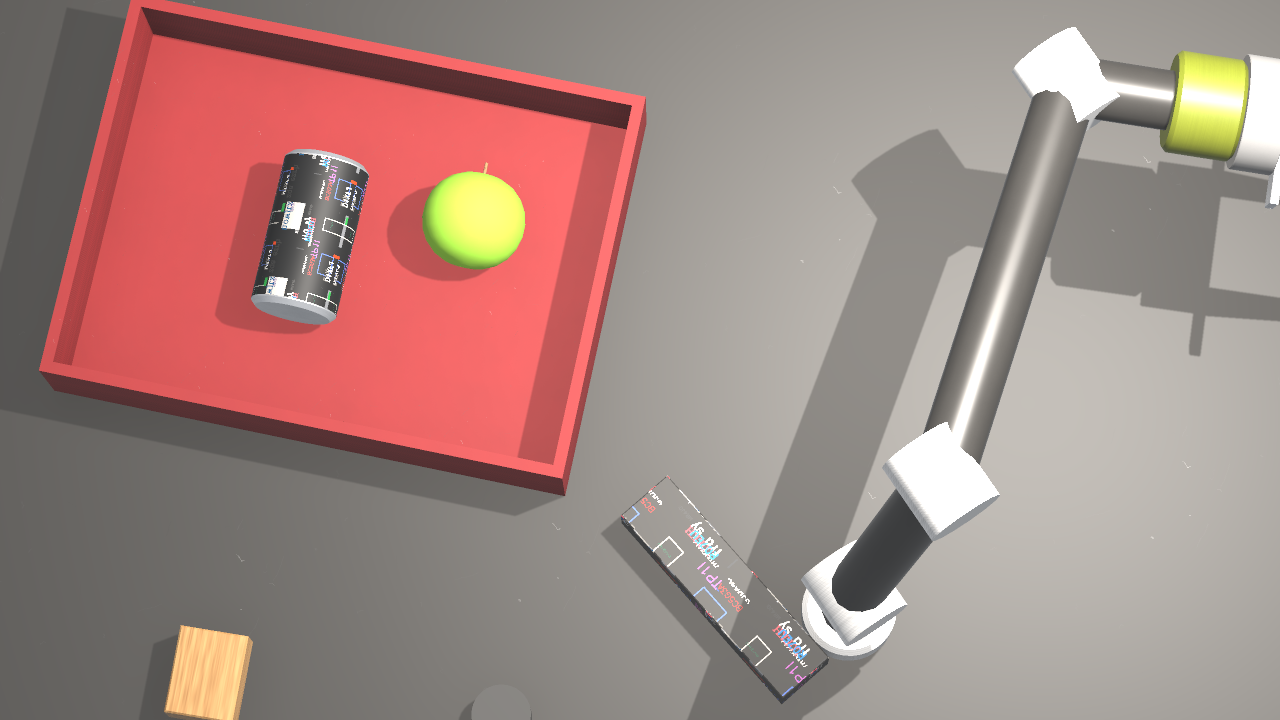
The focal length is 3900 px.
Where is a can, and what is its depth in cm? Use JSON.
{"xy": [310, 236], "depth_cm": 294.1}
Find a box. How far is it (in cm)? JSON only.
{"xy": [724, 589], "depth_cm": 291.4}
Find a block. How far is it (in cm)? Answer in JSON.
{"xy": [208, 675], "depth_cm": 290.8}
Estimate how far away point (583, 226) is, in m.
3.01
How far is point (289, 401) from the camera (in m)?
2.98
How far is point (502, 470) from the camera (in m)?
2.91
